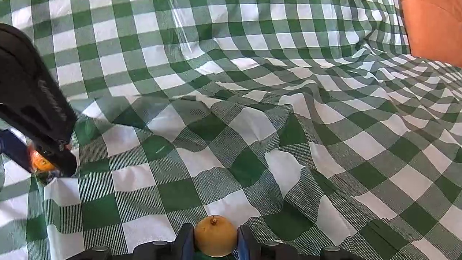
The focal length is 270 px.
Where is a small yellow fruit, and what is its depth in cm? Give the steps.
Location: (216, 234)
Edge pixels: (215, 215), (215, 257)
Size in pixels = 257 − 215 = 42 px
Real size ≈ 2.0 cm
Depth = focal length × real size / size in pixels = 270 × 2.0 / 42 = 12.9 cm
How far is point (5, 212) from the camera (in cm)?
17.0
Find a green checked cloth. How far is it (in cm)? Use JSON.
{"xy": [236, 69], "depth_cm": 35.9}
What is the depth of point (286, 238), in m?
0.156
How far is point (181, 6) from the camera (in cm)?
36.6
